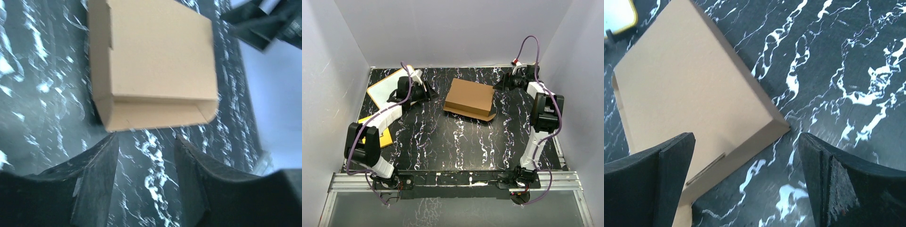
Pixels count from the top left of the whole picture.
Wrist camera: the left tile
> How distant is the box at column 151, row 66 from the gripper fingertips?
About 165 mm
